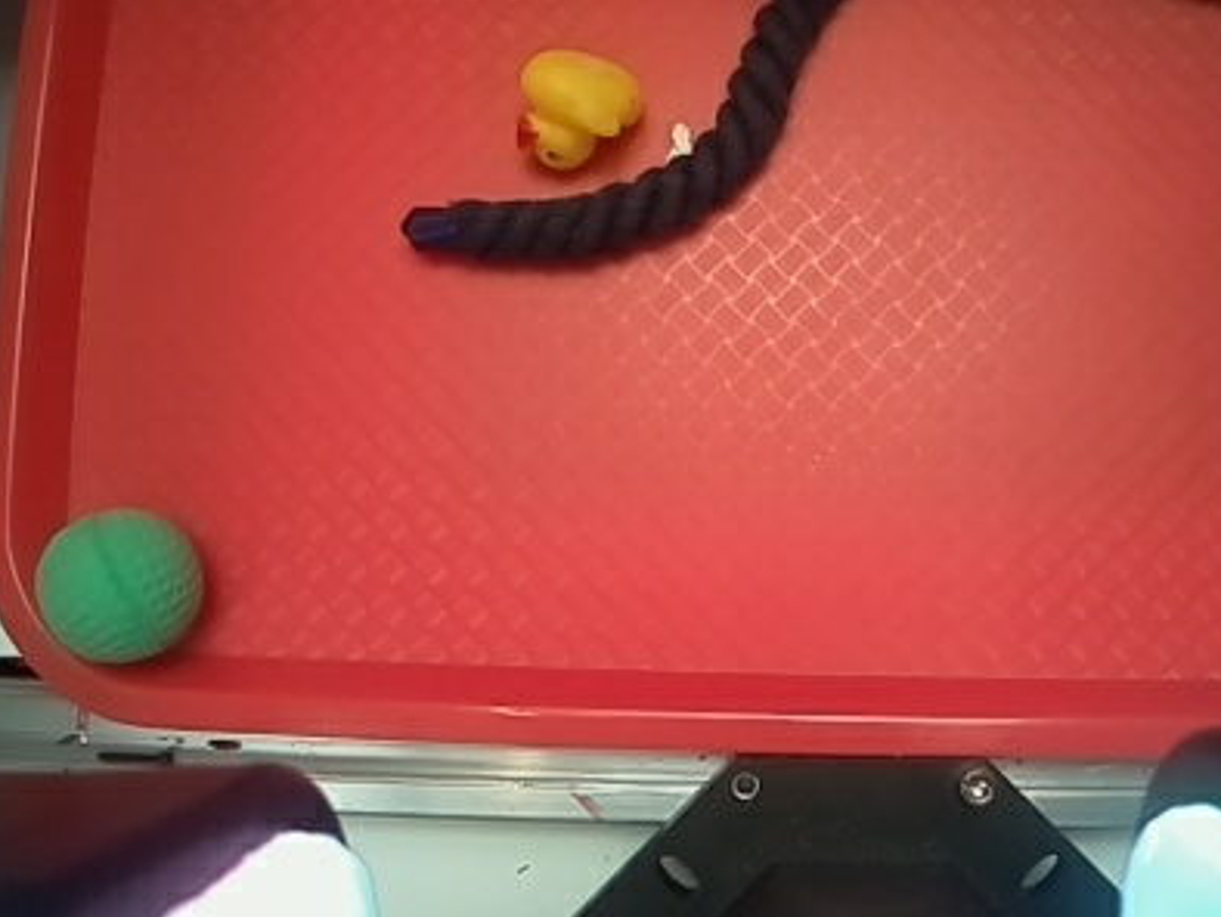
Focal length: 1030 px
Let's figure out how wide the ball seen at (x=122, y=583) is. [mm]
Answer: about 45 mm
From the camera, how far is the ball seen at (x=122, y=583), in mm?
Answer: about 271 mm
